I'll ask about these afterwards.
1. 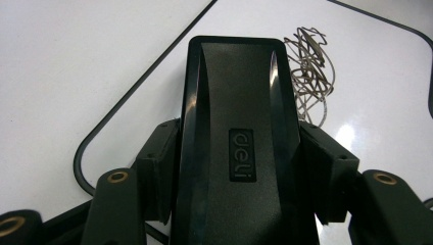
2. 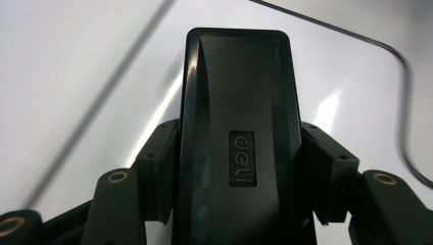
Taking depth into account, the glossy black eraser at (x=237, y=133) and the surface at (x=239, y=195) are 2.1 centimeters apart.
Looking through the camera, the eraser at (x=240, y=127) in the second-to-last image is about 8.1 centimeters away.
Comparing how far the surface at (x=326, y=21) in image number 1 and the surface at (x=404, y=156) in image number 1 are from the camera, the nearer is the surface at (x=404, y=156) in image number 1.
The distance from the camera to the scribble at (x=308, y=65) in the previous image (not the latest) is 14.6 centimeters.
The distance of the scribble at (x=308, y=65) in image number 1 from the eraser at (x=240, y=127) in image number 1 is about 9.2 centimeters.
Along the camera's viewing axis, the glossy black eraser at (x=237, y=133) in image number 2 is 7.9 centimeters out.
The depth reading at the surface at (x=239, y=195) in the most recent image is 7.0 centimeters.
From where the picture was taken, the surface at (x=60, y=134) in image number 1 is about 12.2 centimeters away.
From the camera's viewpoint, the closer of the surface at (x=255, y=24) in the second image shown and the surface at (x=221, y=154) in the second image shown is the surface at (x=221, y=154) in the second image shown.
